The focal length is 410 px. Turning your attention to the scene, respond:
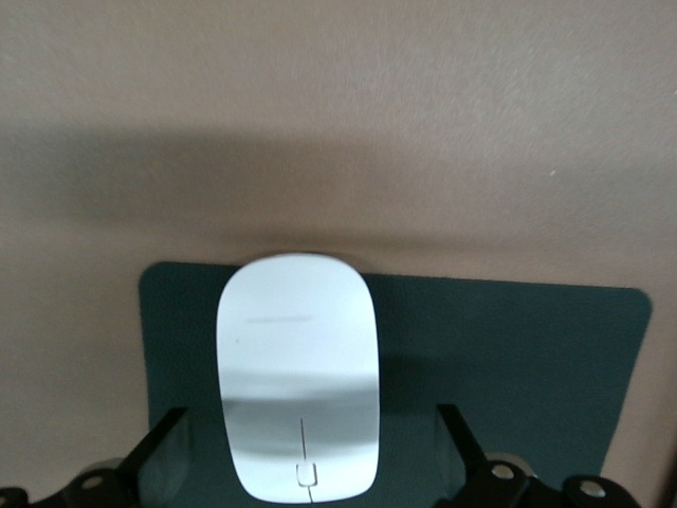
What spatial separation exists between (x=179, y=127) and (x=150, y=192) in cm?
2.6

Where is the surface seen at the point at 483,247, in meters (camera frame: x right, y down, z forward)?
(0.055, -0.004, 0.159)

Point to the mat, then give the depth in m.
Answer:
(508, 349), 0.173 m

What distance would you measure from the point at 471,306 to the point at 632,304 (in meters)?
0.068

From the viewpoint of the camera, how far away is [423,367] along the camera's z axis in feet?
0.572

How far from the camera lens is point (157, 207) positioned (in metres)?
0.149

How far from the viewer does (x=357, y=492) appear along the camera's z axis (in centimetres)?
17.3

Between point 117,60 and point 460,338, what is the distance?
0.162 metres

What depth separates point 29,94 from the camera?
13.6 centimetres

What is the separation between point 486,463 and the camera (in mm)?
110

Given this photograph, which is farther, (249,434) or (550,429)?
(550,429)

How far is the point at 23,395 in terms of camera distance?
170 millimetres

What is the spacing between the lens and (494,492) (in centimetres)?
9.6

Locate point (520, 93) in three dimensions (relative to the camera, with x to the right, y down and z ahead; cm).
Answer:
(6.3, -5.8, 14.2)

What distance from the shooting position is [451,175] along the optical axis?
0.492 ft

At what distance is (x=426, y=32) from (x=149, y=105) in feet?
0.316

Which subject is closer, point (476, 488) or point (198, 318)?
point (476, 488)

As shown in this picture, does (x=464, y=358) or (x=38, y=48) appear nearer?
(x=38, y=48)

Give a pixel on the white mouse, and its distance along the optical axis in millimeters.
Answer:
(299, 369), 154 millimeters
